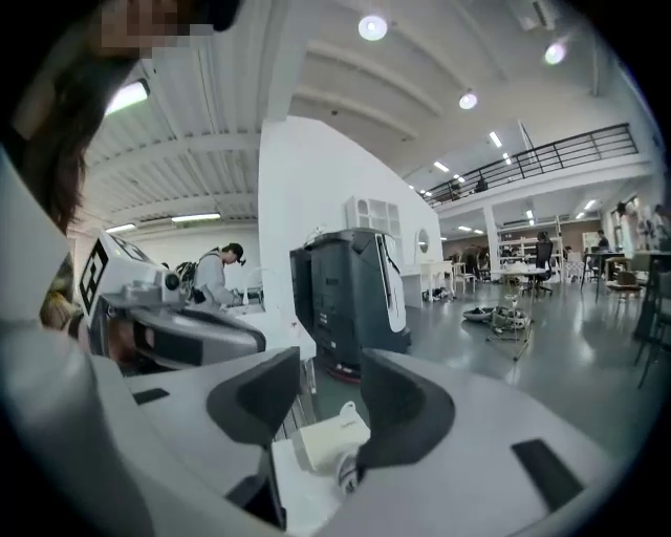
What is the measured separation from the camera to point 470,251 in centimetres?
381.3

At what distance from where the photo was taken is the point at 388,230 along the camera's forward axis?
2.489 metres

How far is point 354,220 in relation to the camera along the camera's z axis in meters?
2.282

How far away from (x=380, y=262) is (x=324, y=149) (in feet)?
7.756

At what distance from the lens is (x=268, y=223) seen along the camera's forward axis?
1.210 metres

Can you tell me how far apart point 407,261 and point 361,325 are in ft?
7.685

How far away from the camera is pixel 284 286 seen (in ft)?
4.029

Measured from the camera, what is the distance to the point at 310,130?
218.7cm

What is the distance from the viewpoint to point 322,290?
117.2 centimetres

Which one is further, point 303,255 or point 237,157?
point 237,157

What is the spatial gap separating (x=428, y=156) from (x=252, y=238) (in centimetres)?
668.9

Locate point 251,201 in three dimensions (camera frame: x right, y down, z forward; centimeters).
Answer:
(-169.3, -145.5, 295.8)

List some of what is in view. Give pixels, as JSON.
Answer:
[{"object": "white hair dryer", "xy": [330, 441]}]

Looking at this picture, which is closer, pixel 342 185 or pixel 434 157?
pixel 342 185

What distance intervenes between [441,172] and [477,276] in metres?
4.980

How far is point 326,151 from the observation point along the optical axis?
2.282 m

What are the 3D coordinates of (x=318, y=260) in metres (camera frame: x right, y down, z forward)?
(-0.105, -0.080, 1.196)

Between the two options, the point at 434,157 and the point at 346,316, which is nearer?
the point at 346,316
